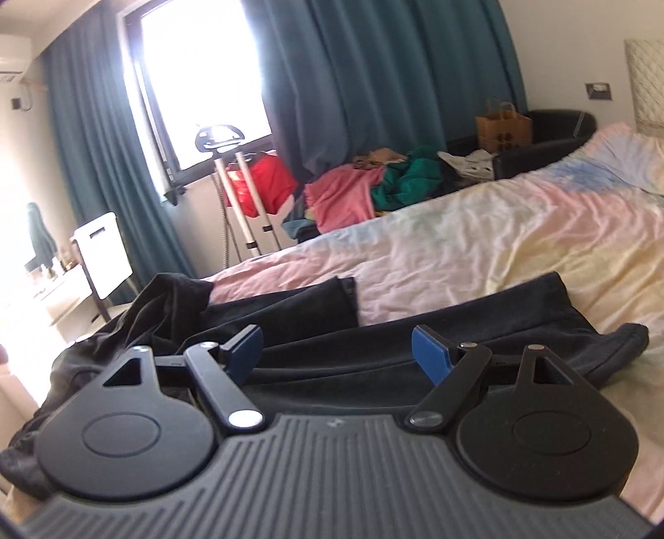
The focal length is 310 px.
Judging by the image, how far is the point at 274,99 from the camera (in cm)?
147.2

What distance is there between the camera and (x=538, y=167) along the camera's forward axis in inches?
40.00

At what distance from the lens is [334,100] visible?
1.494 meters

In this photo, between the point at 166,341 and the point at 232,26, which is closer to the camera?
the point at 166,341

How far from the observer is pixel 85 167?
149.6 cm

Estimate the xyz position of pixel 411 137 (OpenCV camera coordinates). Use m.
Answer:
(0.406, -0.679, 1.601)

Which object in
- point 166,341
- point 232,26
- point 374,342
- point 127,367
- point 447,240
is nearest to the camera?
point 127,367

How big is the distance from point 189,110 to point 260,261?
150.3cm

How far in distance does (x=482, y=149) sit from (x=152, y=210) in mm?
1985

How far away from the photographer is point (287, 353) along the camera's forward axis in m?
0.370

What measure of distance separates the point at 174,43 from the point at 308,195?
1381 mm

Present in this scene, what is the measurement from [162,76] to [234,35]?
1.757 ft

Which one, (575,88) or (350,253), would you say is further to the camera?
(575,88)

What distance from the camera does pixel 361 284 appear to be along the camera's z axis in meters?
0.524

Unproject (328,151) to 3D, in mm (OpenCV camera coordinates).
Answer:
(-51, -576, 1581)

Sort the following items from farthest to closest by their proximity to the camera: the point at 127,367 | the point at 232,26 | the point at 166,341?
1. the point at 232,26
2. the point at 166,341
3. the point at 127,367

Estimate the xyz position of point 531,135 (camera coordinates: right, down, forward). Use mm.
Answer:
(1042, -667, 1340)

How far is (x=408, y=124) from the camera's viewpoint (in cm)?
157.2

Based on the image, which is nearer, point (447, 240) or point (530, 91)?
point (447, 240)

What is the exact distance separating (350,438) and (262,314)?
0.406 meters

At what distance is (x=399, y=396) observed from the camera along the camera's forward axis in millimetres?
289

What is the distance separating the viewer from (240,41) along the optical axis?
1433 mm

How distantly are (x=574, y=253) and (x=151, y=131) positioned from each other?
216.2 centimetres
